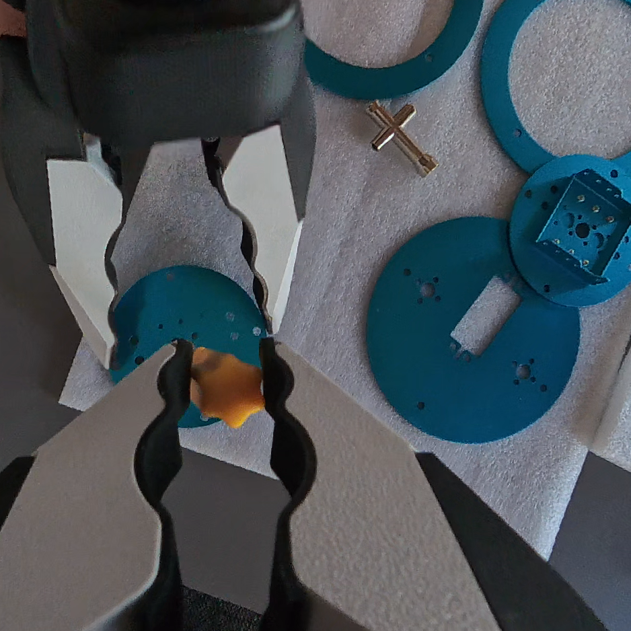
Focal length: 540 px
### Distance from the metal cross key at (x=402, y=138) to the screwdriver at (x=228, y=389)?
My estimate is 209 mm.

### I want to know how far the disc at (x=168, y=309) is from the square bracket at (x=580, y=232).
That's roughly 226 mm.

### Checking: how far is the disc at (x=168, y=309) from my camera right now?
256 mm from the camera.

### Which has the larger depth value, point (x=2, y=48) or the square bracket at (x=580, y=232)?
I'd go with the square bracket at (x=580, y=232).

